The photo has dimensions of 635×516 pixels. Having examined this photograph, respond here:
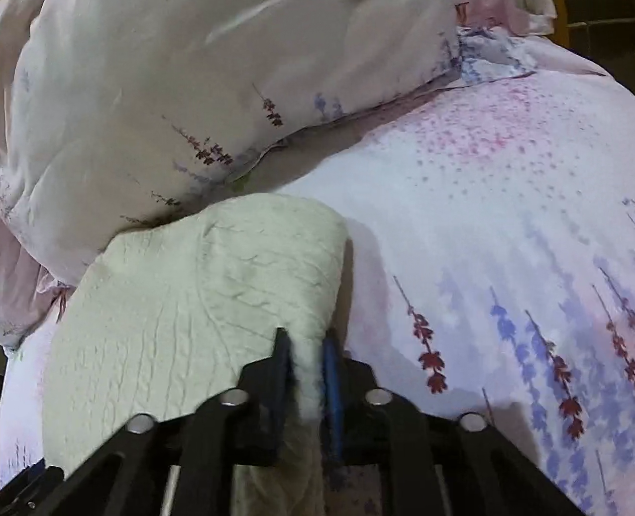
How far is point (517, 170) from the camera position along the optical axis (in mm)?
148

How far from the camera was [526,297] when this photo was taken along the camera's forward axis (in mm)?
115

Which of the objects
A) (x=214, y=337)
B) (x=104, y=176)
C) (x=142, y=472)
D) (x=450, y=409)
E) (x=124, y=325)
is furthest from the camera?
(x=104, y=176)

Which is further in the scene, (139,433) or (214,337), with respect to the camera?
(214,337)

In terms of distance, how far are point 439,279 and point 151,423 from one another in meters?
0.131

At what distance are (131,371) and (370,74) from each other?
0.797 ft

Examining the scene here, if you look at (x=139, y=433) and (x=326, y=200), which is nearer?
(x=139, y=433)

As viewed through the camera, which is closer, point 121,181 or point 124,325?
point 124,325

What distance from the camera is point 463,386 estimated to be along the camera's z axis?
0.358 feet

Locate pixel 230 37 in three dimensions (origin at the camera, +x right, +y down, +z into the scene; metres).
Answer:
(-0.048, -0.126, 0.137)

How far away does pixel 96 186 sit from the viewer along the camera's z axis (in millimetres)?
195

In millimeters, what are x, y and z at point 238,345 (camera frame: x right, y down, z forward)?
(-33, 37, 122)

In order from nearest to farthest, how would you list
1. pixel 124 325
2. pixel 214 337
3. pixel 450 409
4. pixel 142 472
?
pixel 142 472, pixel 450 409, pixel 214 337, pixel 124 325

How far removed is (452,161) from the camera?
6.78 inches

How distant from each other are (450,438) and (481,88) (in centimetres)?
24.7

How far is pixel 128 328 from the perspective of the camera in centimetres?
16.1

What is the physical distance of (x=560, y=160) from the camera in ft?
0.449

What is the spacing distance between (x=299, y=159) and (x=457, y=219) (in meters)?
0.138

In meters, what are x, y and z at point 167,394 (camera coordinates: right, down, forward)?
(-0.070, 0.064, 0.121)

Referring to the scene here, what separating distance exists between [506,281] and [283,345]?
0.103 metres

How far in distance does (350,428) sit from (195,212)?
0.248 m

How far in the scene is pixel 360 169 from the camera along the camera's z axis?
20.2 centimetres

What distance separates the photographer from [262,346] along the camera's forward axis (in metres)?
0.118
